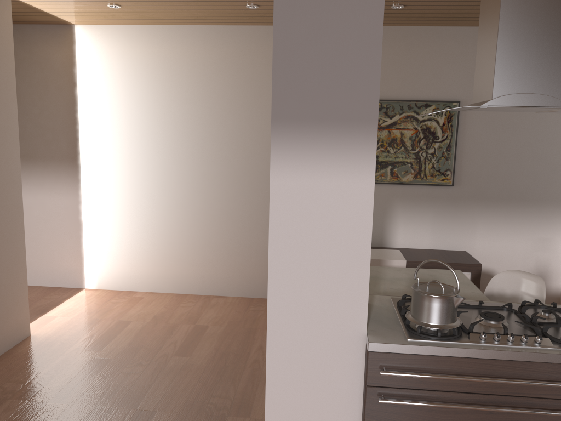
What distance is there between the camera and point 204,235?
16.4ft

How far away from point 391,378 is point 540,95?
120 cm

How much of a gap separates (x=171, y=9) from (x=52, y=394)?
122 inches

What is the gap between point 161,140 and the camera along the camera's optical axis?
4880mm

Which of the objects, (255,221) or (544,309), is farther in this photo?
(255,221)

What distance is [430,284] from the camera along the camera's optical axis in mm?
2028

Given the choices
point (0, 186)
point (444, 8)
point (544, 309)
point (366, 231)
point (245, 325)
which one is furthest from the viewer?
point (245, 325)

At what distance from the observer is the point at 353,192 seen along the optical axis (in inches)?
73.0

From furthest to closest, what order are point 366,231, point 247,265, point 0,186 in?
point 247,265 > point 0,186 > point 366,231

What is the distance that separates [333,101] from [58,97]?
402 cm

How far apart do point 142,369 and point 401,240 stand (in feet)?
8.85

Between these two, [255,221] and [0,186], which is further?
[255,221]

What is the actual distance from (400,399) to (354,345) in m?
0.26

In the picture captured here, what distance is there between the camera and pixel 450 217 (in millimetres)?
4734

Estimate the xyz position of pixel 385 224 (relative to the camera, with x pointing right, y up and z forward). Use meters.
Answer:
(1.04, -0.14, 4.80)

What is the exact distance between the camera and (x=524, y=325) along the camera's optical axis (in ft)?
6.71

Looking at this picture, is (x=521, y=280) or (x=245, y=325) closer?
(x=521, y=280)

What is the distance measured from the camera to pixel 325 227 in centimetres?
189

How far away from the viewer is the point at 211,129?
4.82m

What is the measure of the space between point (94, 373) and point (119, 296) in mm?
1625

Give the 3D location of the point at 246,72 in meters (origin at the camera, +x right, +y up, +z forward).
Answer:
(-0.33, 1.33, 4.70)

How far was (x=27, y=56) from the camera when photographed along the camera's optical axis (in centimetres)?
488

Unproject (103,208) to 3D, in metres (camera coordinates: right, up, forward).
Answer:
(-1.84, 0.03, 5.05)
